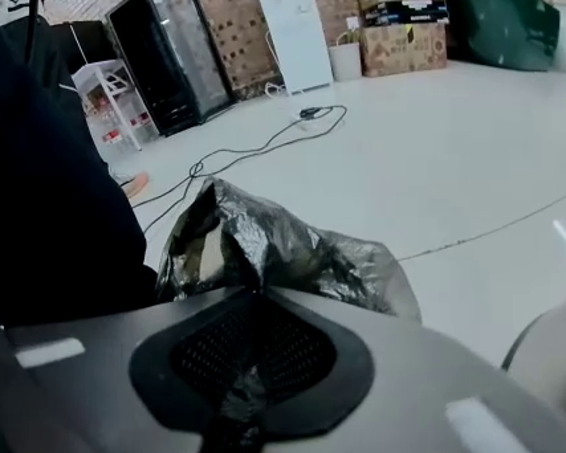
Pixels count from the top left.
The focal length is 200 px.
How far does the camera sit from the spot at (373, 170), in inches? 16.8
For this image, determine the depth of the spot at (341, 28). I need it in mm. 1040
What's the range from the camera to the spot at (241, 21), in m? 0.977
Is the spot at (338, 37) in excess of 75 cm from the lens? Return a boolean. True
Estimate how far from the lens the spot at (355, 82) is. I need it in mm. 997
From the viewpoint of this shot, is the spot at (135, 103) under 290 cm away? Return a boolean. True
